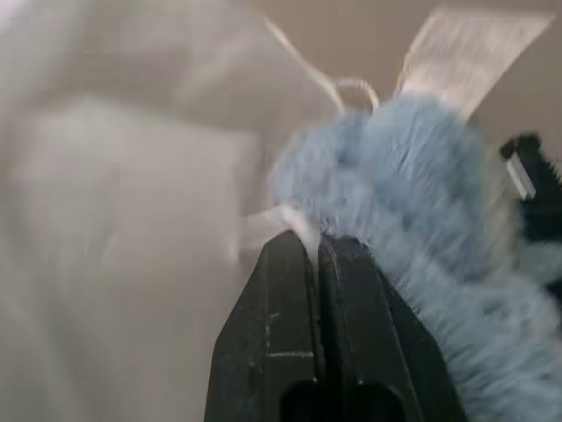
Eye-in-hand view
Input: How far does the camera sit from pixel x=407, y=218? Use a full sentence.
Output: The distance between the lens and pixel x=407, y=218 is 9.9 centimeters.
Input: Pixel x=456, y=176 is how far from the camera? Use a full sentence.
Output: Pixel x=456, y=176 has a depth from the camera of 10.5 centimeters.
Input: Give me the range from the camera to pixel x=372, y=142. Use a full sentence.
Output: Along the camera's viewing axis, pixel x=372, y=142 is 10.7 centimeters out.
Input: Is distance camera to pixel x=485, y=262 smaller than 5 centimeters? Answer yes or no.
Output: no
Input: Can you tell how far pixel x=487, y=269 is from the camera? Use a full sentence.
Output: The z-distance from the camera to pixel x=487, y=269 is 9.9 centimeters.
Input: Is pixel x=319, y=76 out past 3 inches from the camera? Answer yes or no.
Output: yes
